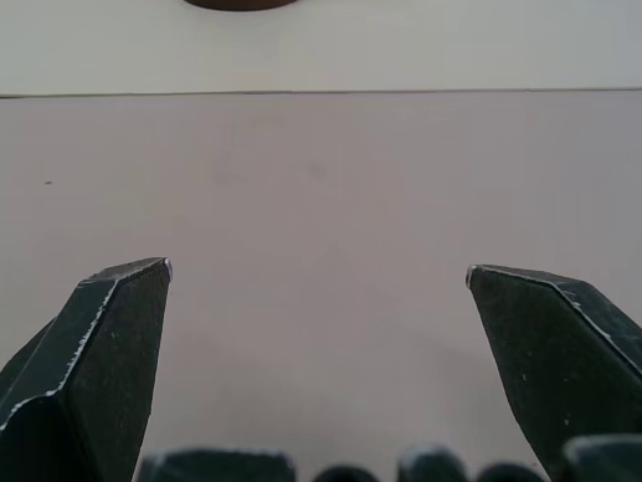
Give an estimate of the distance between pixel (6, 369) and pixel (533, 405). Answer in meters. 0.08 m
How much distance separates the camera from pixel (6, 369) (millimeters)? 60 mm
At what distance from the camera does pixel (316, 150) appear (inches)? 9 in
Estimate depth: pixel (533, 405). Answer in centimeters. 8 cm
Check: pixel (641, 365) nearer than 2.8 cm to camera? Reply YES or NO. NO
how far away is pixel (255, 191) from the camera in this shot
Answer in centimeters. 20 cm
